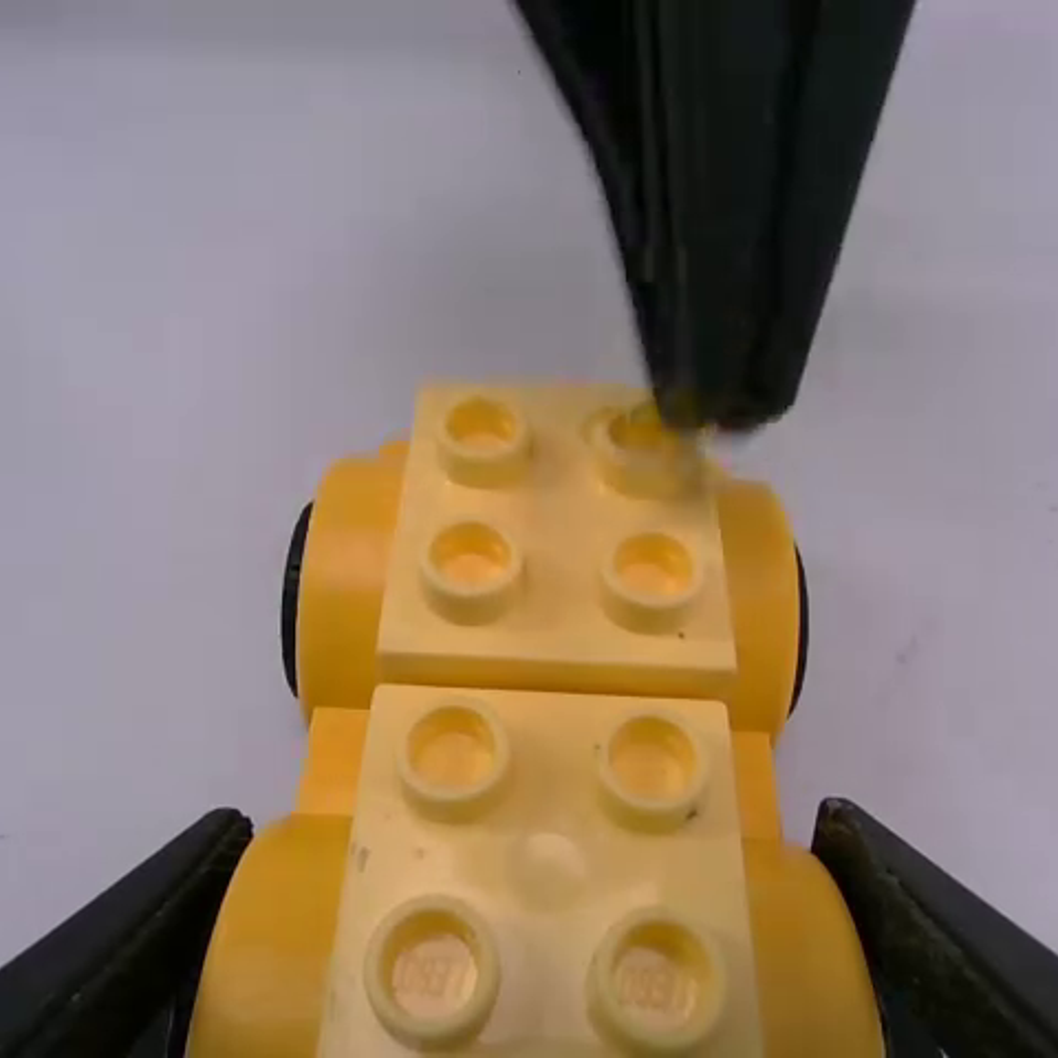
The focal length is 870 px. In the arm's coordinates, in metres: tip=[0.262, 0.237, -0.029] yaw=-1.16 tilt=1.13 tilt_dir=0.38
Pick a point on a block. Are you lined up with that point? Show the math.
Block: at (543, 902)
Going straight down, the gripper lands at: (529, 856)
Offset right in the picture ≈ -0.001 m
Offset up in the picture ≈ -0.013 m
Picture right, in the arm's axes = (cos(yaw), sin(yaw)) = (cos(-1.16), sin(-1.16)) = (0.399, -0.917)
Picture up, in the arm's axes = (-sin(yaw), cos(yaw)) = (0.917, 0.399)
Move = offset right × picture right + offset up × picture up = -0.001 × (0.399, -0.917) + (-0.013) × (0.917, 0.399) = (-0.012, -0.004) m
Target = tip + move = (0.262, 0.237) + (-0.012, -0.004) = (0.250, 0.233) m
Length of the move = √((-0.012)² + (-0.004)²) = 0.013 m
Lined up (within 0.02 m)? 0.013 < 0.02, so yes
